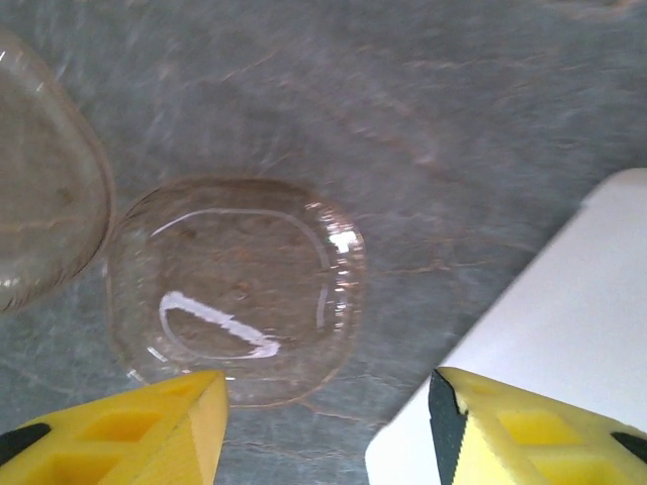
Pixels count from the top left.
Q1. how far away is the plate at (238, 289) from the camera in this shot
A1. 24.4 cm

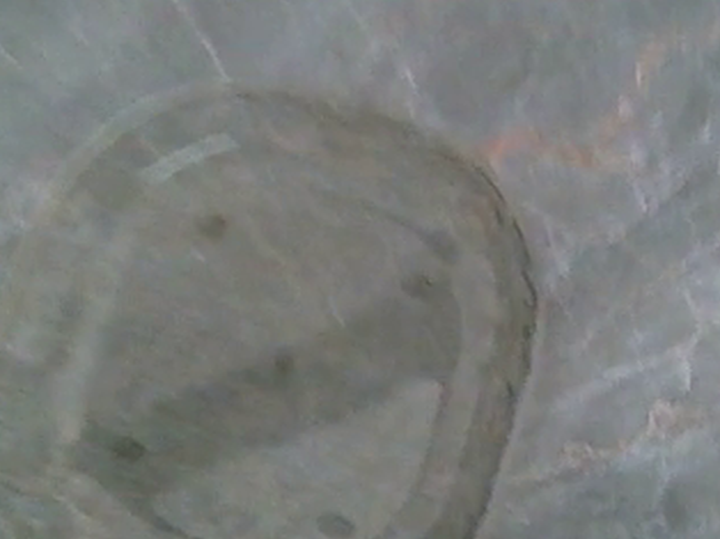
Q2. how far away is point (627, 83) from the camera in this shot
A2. 23.7 cm

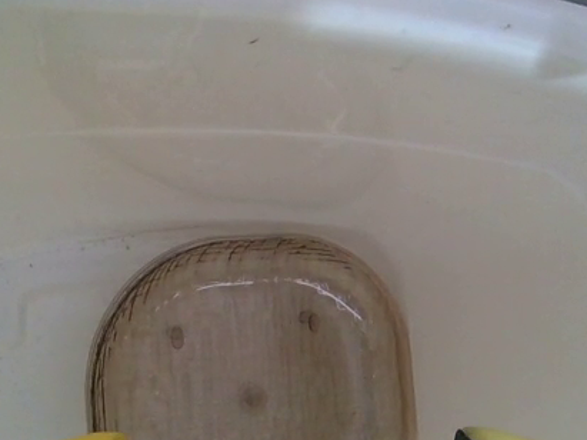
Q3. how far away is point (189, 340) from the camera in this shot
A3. 23.6 cm

